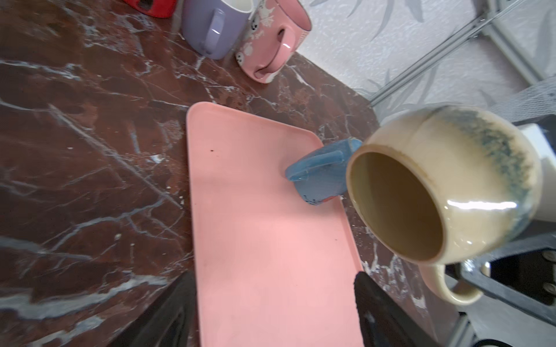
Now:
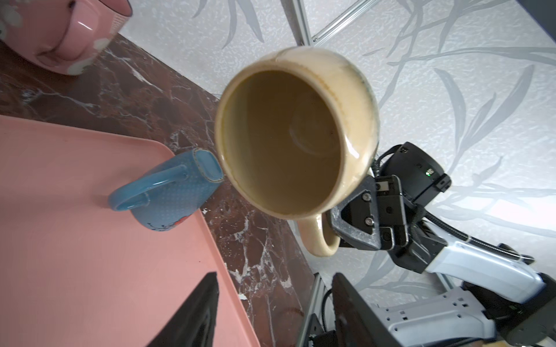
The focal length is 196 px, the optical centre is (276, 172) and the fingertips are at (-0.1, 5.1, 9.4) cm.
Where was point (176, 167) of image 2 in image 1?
[333, 152]
